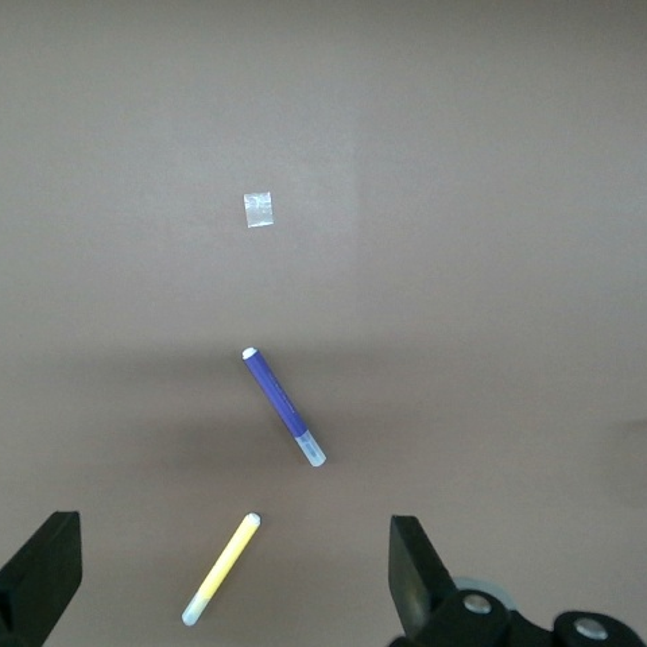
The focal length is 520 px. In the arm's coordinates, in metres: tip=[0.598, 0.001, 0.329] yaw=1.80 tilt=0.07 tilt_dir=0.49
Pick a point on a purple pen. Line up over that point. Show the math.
Purple pen: at (252, 356)
Where the gripper would land: (253, 341)
Offset right in the image ≈ 0.000 m
Offset up in the image ≈ -0.013 m
Image right, in the arm's axes = (cos(yaw), sin(yaw)) = (cos(1.80), sin(1.80)) = (-0.227, 0.974)
Image up, in the arm's axes = (-sin(yaw), cos(yaw)) = (-0.974, -0.227)
Move = offset right × image right + offset up × image up = 0.000 × (-0.227, 0.974) + (-0.013) × (-0.974, -0.227) = (0.013, 0.003) m
Goal = tip + move = (0.598, 0.001) + (0.013, 0.003) = (0.611, 0.004) m
Distance to move = √(0.013² + 0.003²) = 0.013 m
Lined up to begin with (within 0.02 m)? 0.013 < 0.02, so yes
